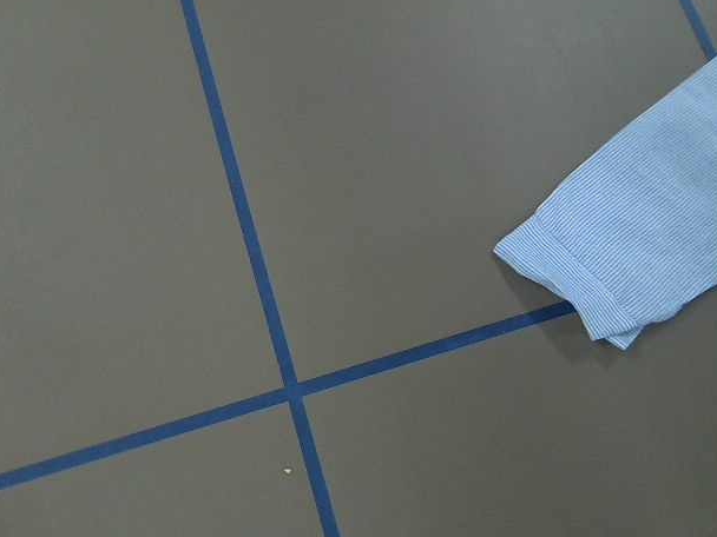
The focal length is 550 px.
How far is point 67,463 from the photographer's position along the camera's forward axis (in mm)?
371

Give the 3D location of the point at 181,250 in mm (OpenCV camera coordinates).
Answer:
(-130, -13, 400)

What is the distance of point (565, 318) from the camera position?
0.401 m

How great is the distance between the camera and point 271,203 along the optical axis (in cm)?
40.9

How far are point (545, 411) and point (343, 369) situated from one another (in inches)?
5.71

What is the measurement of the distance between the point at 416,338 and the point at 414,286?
0.124 ft

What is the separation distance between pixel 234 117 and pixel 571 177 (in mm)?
262

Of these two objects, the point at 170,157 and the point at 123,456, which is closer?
the point at 123,456

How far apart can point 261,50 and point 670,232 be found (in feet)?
1.126

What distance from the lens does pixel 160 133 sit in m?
0.417

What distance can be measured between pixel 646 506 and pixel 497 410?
12.0 centimetres

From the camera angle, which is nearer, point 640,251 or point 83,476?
point 83,476

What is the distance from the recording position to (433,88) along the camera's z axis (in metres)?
0.431

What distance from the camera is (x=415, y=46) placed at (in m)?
0.438

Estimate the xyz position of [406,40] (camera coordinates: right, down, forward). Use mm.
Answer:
(38, -183, 439)

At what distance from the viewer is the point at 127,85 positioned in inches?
16.69

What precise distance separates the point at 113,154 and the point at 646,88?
0.419m

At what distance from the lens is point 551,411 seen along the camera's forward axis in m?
0.387

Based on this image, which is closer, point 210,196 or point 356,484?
point 356,484

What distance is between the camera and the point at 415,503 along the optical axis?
373 mm

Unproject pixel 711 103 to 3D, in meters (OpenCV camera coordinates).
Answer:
(0.281, -0.132, 0.436)
